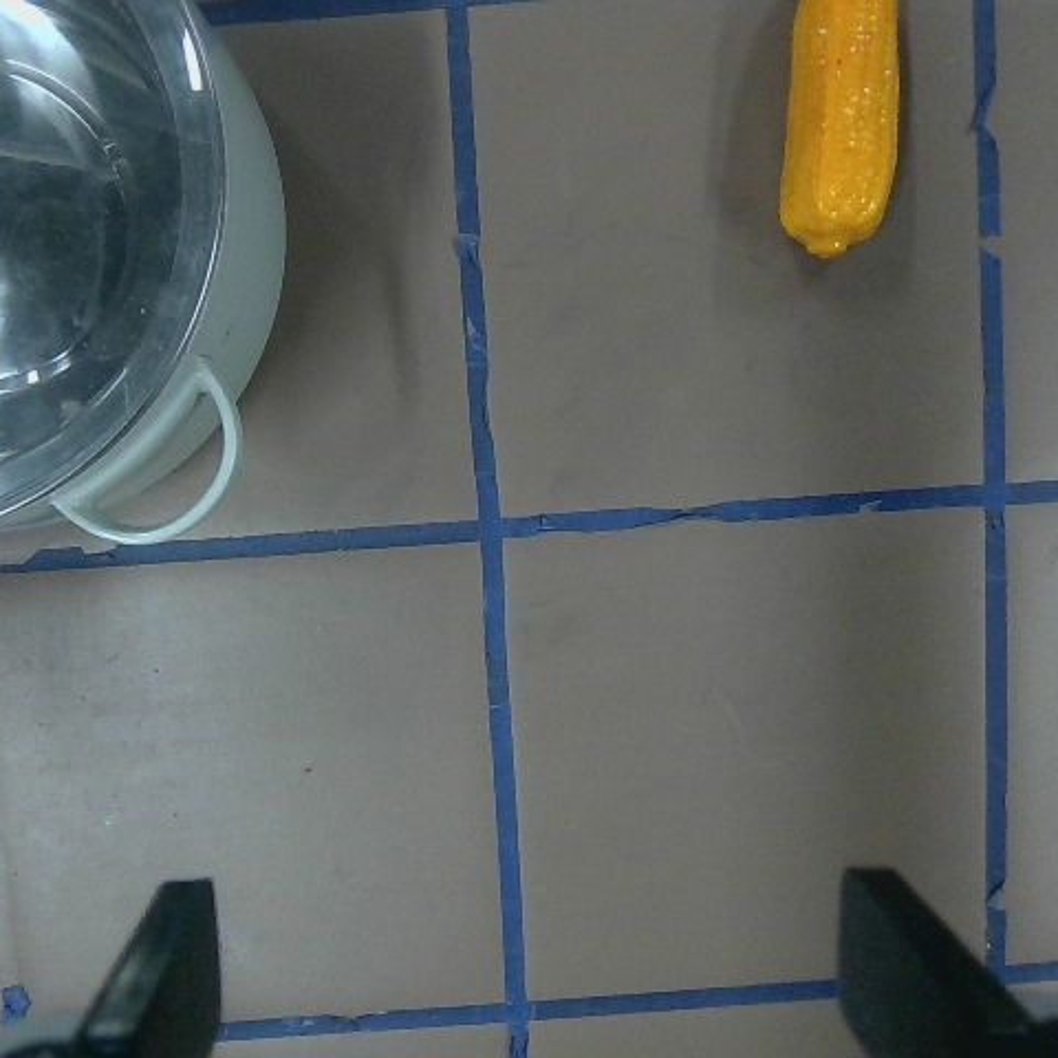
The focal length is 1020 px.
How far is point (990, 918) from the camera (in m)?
0.49
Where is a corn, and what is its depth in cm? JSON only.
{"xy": [845, 93], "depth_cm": 41.7}
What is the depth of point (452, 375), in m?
0.47
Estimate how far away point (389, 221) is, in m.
0.46
